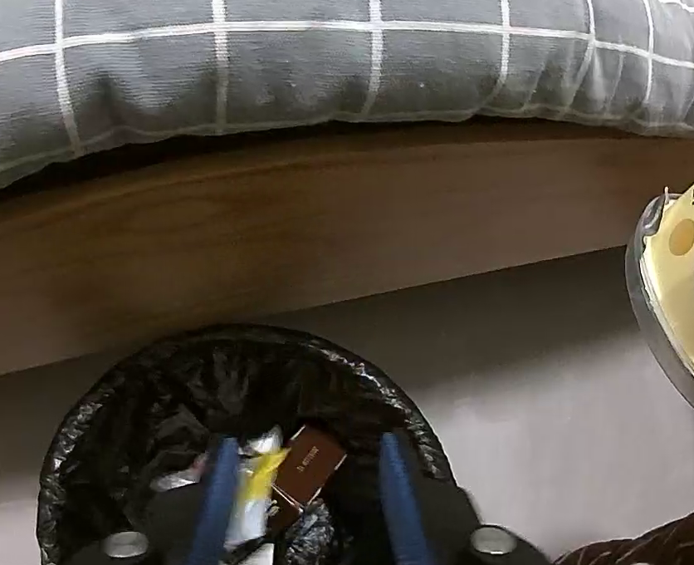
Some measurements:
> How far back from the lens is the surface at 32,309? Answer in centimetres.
23.8 centimetres
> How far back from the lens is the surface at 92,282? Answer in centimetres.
23.8 centimetres
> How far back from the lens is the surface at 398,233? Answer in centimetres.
29.7 centimetres
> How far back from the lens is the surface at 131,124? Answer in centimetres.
14.4 centimetres
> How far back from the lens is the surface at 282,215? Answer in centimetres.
24.2 centimetres
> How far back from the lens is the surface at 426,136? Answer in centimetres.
22.1 centimetres
